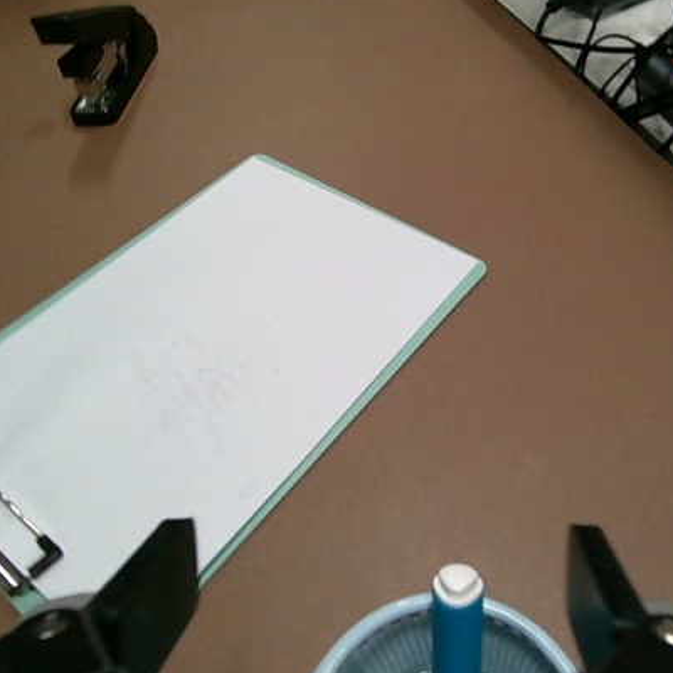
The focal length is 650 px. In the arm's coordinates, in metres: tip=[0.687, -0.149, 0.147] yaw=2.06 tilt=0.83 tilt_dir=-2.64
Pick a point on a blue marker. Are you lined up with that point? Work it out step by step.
Blue marker: pixel (458, 586)
Where the gripper would land if lowered straight down: (400, 605)
Error right in the picture ≈ 0.019 m
Error up in the picture ≈ -0.001 m
Picture right, in the arm's axes = (cos(yaw), sin(yaw)) = (cos(2.06), sin(2.06)) = (-0.470, 0.883)
Picture up, in the arm's axes = (-sin(yaw), cos(yaw)) = (-0.883, -0.470)
Move = error right × picture right + error up × picture up = 0.019 × (-0.470, 0.883) + (-0.001) × (-0.883, -0.470) = (-0.008, 0.017) m
Goal = tip + move = (0.687, -0.149) + (-0.008, 0.017) = (0.679, -0.132) m
Distance to move = √((-0.008)² + 0.017²) = 0.019 m
Lined up (within 0.02 m)? 0.019 < 0.02, so yes
